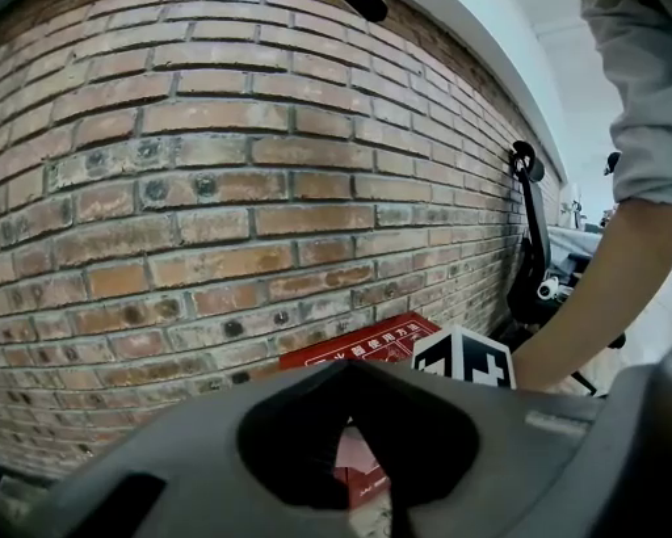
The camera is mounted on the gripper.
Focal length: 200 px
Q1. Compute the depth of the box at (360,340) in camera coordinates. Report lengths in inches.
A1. About 15.8 inches.

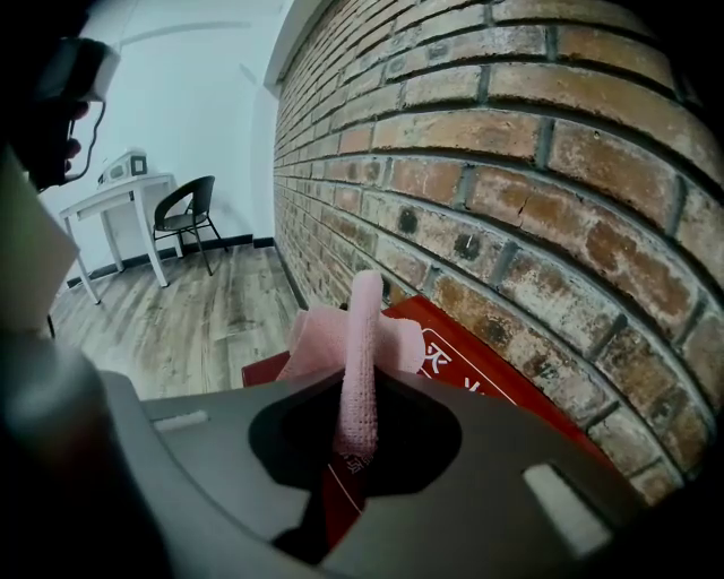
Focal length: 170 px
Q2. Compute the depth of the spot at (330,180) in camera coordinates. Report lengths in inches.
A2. About 14.8 inches.

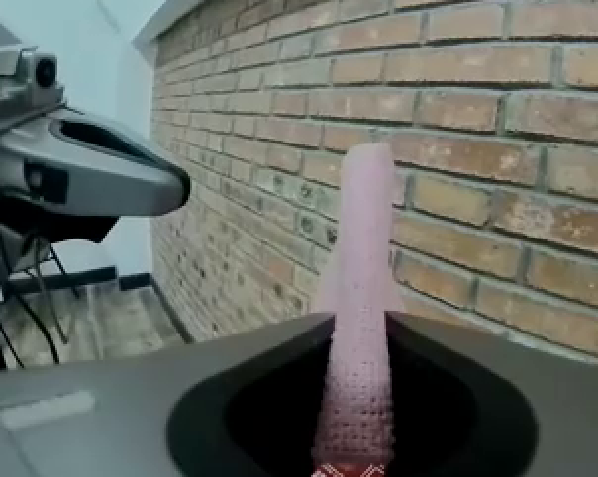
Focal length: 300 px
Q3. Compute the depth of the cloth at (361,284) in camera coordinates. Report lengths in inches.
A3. About 4.0 inches.

